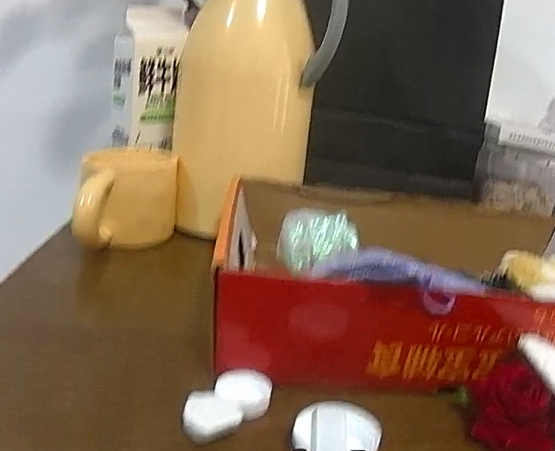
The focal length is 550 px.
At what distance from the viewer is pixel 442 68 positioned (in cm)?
64.1

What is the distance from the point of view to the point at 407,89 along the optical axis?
2.144 feet

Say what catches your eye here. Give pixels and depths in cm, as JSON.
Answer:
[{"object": "mug", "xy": [127, 197], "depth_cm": 49.4}]

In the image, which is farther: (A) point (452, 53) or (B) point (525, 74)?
(B) point (525, 74)

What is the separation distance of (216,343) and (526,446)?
0.577 feet

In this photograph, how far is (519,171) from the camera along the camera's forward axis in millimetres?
657

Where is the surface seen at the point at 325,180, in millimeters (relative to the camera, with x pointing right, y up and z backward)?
(59, 56, -683)

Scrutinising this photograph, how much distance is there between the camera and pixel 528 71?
74.5 cm

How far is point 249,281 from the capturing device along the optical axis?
11.02 inches

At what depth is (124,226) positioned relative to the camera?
19.79 inches

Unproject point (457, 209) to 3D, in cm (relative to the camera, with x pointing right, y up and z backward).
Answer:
(17.0, 1.8, -50.8)

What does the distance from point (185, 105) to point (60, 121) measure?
34.4 centimetres

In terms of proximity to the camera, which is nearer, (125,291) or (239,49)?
(125,291)

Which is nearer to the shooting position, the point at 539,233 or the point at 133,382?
the point at 133,382

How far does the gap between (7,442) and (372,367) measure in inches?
7.97

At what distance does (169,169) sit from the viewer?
0.519m

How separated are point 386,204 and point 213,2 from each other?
0.261 m

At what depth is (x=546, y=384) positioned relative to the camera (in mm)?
254
